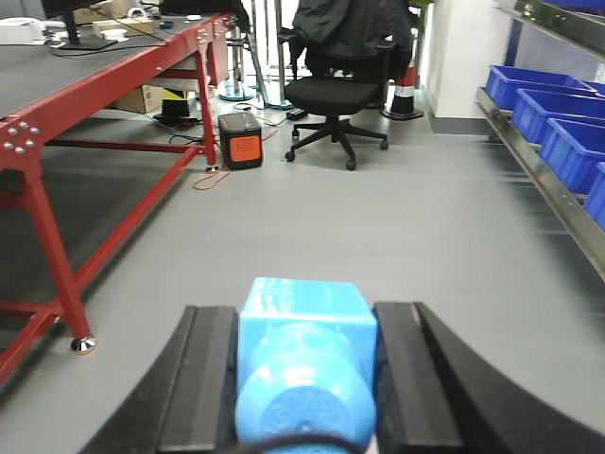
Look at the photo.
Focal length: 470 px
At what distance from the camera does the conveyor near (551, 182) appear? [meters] 1.794 meters
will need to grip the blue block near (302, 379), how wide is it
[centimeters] 2.9 centimeters
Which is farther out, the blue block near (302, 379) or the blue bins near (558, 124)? the blue bins
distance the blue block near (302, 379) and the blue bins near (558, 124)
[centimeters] 205.9 centimeters
